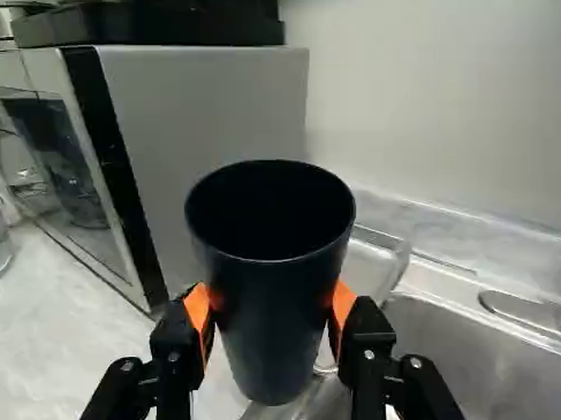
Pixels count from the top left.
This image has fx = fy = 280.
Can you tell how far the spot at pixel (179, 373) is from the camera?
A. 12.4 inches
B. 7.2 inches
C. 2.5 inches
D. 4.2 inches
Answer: D
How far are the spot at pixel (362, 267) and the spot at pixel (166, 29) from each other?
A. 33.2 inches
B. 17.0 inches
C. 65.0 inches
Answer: B
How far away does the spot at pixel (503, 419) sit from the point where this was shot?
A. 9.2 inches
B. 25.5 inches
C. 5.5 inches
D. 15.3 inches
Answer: D
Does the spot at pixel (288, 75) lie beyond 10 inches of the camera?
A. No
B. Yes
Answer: B
